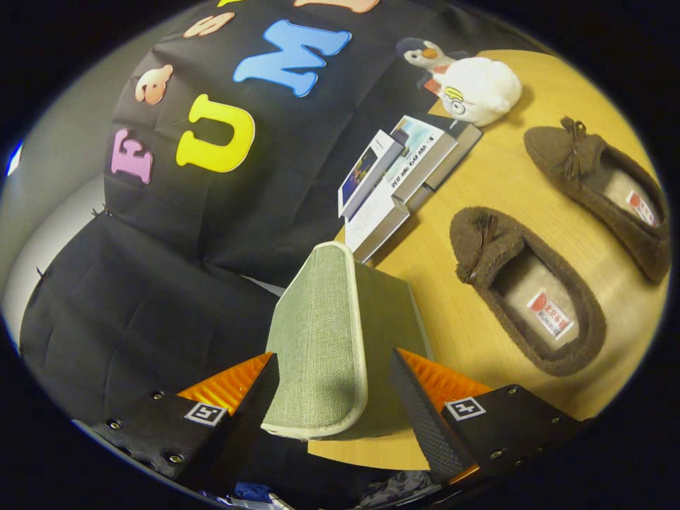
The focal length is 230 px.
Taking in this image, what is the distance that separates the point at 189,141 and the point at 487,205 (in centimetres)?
97.8

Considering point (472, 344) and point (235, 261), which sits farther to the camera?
point (235, 261)

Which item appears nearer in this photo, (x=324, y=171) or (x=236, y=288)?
(x=324, y=171)

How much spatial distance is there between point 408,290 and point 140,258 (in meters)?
1.095

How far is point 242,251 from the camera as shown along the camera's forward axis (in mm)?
1028

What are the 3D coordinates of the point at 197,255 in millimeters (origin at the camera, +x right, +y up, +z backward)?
(-697, 5, -988)

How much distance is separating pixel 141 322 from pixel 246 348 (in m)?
0.454

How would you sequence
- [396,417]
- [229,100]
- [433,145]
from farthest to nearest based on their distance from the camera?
[229,100]
[433,145]
[396,417]

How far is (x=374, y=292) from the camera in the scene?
28.7 cm

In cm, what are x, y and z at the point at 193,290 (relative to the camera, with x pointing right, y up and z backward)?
(-63.1, -17.0, -84.6)

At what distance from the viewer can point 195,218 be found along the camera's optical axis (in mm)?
899

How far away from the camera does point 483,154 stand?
311 millimetres

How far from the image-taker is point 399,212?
16.04 inches

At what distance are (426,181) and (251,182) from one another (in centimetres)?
66.4

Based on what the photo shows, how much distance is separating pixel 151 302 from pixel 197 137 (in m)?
0.762

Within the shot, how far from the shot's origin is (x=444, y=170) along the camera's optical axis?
1.234ft

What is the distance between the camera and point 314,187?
825 mm

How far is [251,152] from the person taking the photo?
723 millimetres

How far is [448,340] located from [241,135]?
2.922ft

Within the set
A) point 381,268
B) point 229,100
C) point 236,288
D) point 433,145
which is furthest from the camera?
point 236,288

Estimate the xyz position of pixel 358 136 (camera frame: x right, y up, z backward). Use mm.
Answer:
(66, 462, -691)

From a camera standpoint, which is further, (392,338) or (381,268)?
(381,268)

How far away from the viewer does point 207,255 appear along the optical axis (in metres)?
1.040
